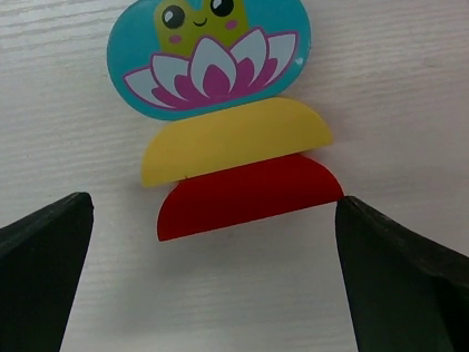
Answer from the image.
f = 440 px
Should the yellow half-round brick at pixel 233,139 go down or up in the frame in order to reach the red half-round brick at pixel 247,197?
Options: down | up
down
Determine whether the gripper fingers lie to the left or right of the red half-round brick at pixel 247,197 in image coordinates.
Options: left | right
left
